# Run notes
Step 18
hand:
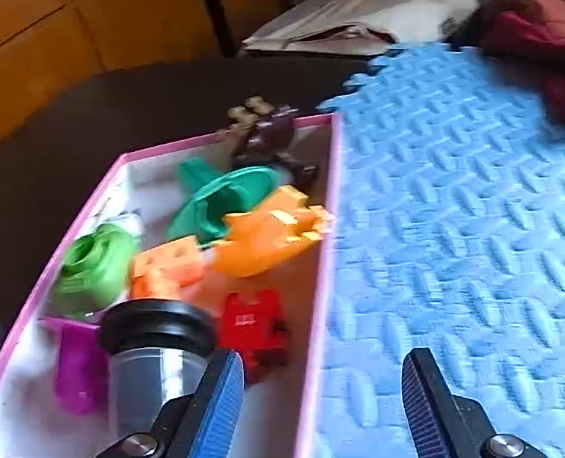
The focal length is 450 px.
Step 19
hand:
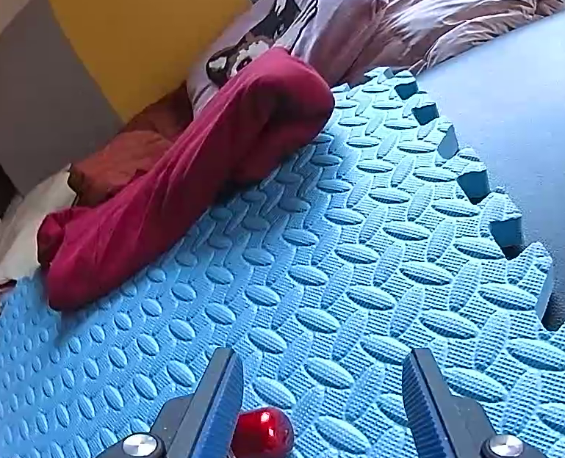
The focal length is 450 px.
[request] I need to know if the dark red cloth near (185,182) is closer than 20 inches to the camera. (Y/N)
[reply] Y
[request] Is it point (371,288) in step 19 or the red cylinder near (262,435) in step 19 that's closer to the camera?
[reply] the red cylinder near (262,435) in step 19
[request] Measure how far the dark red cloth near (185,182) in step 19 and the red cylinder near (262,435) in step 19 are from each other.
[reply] roughly 8.4 inches
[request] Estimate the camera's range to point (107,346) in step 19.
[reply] roughly 12.8 inches
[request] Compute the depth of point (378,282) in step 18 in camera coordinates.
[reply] roughly 9.1 inches
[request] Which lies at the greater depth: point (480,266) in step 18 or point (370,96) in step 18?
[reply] point (370,96) in step 18
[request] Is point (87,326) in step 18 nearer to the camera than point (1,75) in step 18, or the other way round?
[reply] point (87,326) in step 18
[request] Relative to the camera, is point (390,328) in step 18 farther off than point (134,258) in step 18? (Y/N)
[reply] N
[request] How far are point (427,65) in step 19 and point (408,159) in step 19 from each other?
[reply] roughly 7.9 inches
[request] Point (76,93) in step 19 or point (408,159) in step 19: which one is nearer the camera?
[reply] point (408,159) in step 19
